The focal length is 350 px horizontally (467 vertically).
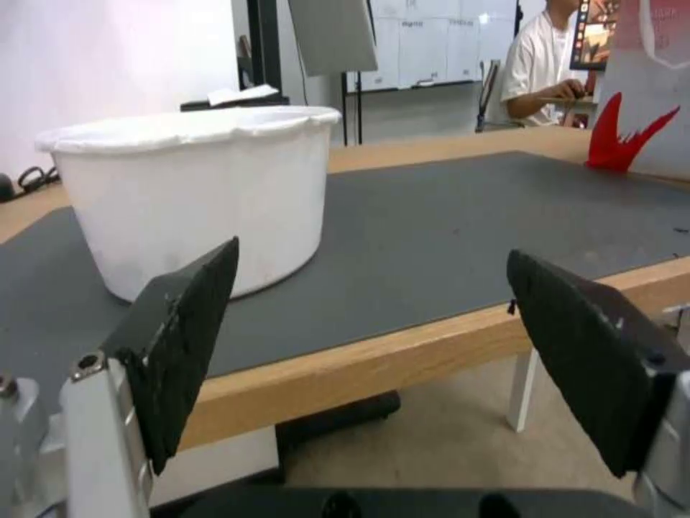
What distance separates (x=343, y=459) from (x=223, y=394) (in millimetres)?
1045

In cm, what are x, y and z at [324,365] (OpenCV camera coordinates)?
(-1.3, 4.9, 21.9)

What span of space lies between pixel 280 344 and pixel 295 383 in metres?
0.027

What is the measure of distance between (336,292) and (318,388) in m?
0.078

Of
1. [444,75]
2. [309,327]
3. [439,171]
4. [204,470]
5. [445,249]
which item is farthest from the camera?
[444,75]

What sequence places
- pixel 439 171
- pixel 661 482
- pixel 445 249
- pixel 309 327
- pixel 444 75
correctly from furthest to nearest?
pixel 444 75
pixel 439 171
pixel 445 249
pixel 309 327
pixel 661 482

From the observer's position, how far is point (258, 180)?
0.255 meters

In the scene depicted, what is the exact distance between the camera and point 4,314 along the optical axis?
279 millimetres

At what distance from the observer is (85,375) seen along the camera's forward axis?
73 mm

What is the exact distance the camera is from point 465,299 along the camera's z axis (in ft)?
0.874

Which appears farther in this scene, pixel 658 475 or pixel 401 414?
pixel 401 414

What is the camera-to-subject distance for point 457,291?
0.899 ft

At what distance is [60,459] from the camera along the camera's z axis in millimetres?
72

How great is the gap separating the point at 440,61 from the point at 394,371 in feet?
11.041

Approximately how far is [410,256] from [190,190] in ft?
0.632

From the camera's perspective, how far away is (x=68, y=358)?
0.231 m

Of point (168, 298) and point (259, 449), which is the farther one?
point (259, 449)

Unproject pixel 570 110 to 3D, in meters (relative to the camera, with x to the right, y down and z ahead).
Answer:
(1.058, -0.532, 1.624)

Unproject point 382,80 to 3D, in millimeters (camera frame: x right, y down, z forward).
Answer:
(321, -1177, 3018)

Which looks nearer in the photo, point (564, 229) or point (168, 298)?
point (168, 298)

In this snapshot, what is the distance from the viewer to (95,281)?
0.318 meters

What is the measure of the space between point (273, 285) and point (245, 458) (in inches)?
37.40

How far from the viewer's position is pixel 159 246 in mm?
251
